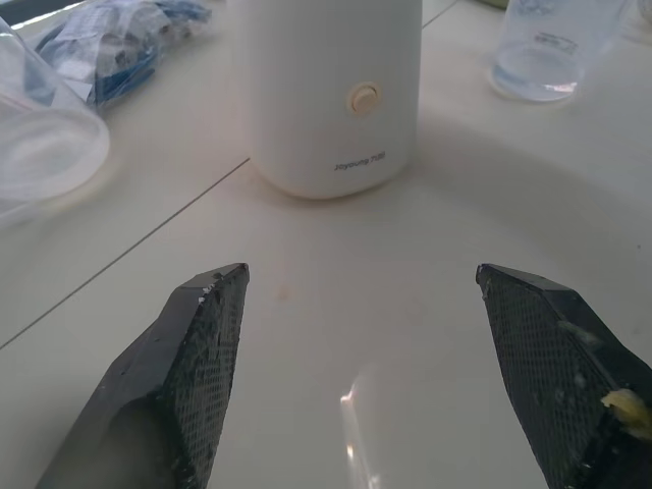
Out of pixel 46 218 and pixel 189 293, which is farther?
pixel 46 218

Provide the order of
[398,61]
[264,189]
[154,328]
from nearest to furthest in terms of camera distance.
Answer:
[154,328], [398,61], [264,189]

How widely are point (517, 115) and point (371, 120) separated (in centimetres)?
18.4

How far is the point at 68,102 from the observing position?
359 mm

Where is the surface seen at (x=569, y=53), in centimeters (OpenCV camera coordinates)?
(21.6, -16.9, 35.0)

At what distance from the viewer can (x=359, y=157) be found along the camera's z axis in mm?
272

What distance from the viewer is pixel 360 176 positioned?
28.5 centimetres

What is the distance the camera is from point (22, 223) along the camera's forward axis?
0.300 meters

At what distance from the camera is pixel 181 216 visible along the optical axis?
29.9cm

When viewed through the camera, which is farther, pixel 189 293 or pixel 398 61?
pixel 398 61

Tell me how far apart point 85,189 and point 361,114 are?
0.227 m

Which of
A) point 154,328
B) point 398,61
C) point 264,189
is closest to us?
point 154,328

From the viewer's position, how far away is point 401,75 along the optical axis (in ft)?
0.797

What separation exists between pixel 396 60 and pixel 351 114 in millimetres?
39

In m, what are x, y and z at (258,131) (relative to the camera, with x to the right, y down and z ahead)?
(-0.043, -0.075, 0.267)

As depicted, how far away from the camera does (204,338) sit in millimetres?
68

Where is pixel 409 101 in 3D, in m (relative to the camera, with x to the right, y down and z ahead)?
(0.055, -0.094, 0.263)

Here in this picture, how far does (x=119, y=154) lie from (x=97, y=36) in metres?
0.149

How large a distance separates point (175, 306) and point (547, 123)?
378 millimetres

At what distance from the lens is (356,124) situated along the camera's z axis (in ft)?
0.826

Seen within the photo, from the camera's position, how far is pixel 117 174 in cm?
32.8

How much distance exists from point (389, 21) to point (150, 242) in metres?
0.209

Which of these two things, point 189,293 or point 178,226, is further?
point 178,226
